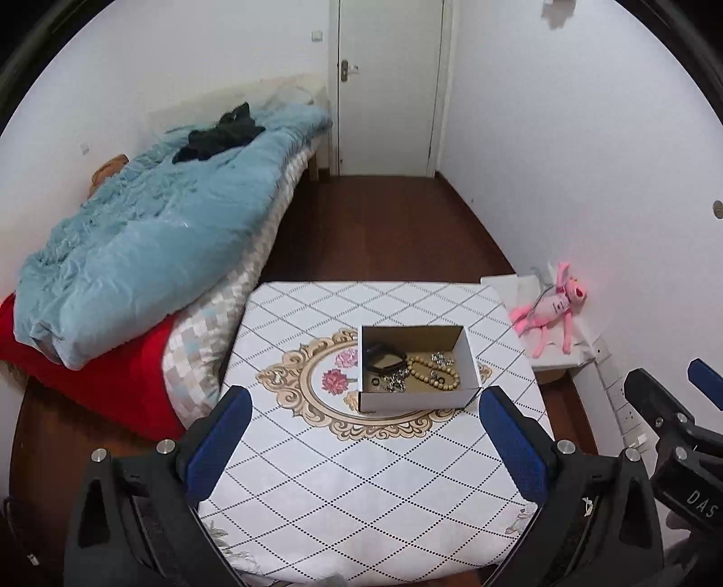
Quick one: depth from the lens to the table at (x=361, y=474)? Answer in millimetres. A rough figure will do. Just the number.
345
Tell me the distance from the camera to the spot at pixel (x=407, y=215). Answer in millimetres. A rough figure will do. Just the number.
1776
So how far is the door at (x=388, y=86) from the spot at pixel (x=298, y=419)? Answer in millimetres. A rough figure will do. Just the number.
2309
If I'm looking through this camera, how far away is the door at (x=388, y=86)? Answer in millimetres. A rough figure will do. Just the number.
1661
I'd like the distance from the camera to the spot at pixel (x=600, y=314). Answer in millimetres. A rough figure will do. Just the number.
688
